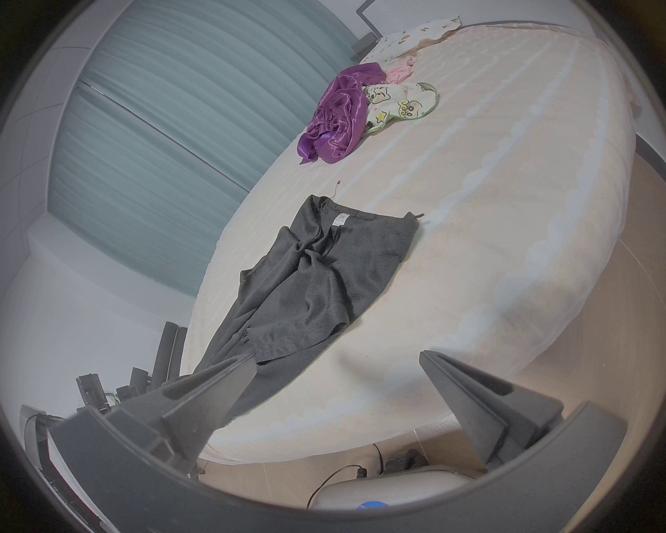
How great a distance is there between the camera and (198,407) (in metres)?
0.044

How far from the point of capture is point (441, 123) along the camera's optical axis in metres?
0.172

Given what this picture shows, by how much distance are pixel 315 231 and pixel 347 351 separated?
152 millimetres

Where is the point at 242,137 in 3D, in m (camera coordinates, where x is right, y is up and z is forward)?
(-0.748, 1.076, 1.193)

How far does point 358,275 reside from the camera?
14.5 centimetres

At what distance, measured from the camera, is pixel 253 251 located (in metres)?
0.415

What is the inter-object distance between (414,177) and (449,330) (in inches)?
5.89

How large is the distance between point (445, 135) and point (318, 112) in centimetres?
35.7

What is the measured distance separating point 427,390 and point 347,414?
0.063 m

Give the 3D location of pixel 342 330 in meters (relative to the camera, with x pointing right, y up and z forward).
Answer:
(0.008, -0.048, 0.133)

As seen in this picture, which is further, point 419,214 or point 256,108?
point 256,108

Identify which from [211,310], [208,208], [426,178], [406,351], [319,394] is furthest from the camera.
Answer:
[208,208]

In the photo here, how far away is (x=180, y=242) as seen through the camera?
1548 mm

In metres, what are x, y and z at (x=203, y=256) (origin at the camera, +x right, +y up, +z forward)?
(-1.438, 0.117, 1.745)

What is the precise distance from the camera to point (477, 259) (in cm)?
9.5

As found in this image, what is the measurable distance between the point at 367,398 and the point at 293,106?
179.0 centimetres

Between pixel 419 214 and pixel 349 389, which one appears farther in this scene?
pixel 419 214

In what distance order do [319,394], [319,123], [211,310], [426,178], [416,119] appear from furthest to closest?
1. [211,310]
2. [319,123]
3. [416,119]
4. [426,178]
5. [319,394]

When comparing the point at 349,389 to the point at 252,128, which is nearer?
the point at 349,389

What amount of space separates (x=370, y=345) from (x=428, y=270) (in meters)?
0.066

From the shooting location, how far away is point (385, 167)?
0.207 meters

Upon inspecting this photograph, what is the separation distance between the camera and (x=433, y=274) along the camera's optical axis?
0.112 meters

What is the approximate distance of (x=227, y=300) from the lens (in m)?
0.398
